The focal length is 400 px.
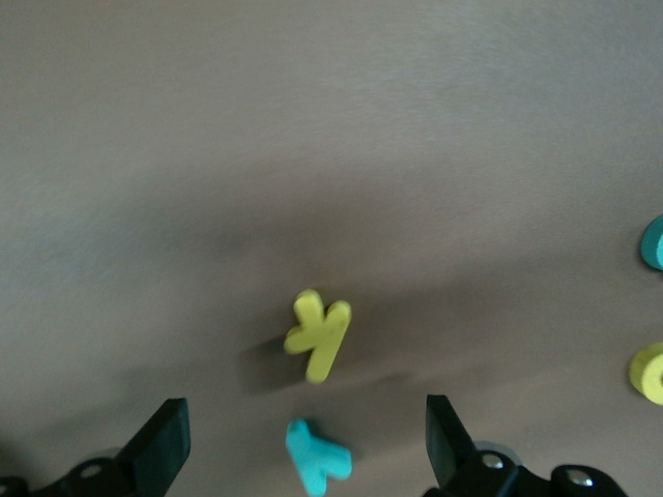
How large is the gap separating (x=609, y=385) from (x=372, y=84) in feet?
0.519

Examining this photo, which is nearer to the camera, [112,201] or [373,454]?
[112,201]

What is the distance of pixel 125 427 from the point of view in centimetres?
17.7

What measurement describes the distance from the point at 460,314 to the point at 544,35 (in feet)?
0.345

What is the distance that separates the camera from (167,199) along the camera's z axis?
0.152 meters

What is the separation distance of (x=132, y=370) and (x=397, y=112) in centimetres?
15.0

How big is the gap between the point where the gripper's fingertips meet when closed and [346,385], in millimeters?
18

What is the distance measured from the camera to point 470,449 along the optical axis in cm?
11.4

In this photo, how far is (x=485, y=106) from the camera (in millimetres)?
143

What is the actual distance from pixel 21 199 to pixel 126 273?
0.155ft

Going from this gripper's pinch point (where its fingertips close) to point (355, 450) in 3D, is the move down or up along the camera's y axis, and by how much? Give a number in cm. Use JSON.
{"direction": "down", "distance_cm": 2.7}

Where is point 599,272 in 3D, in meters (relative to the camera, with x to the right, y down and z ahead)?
(0.105, 0.008, 0.157)

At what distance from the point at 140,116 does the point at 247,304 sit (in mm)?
81

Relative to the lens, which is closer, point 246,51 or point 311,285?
point 246,51

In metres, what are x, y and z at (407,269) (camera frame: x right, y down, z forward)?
(0.029, 0.007, 0.158)

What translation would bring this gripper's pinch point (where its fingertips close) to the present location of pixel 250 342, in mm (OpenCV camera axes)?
(-25, -25, 2)

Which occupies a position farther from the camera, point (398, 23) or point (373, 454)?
point (373, 454)

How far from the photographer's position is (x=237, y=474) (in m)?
0.183

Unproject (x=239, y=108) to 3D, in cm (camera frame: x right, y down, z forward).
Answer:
(-3.4, -5.2, 14.4)

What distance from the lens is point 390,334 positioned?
165 mm

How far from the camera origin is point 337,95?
142 mm

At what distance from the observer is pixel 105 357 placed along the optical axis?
0.169 meters

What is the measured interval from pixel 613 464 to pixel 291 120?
0.203 m

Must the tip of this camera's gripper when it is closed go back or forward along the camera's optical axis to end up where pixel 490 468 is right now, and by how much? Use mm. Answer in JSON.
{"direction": "back", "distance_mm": 63}

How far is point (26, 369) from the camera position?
17.0cm
